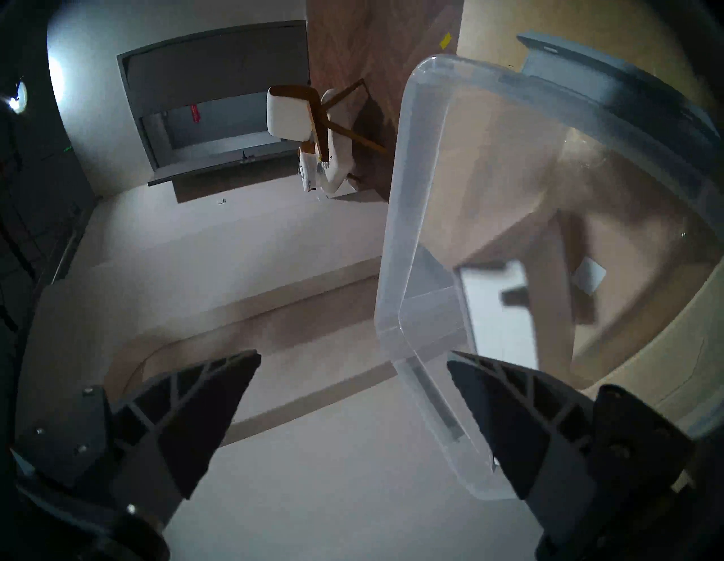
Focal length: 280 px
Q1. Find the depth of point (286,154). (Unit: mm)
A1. 3201 mm

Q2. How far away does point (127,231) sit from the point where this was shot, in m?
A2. 2.542 m

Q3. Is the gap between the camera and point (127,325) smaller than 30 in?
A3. no

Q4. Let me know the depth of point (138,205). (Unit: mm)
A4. 2888 mm

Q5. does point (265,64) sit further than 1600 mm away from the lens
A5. yes

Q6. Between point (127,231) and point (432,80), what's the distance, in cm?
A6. 340.4 cm

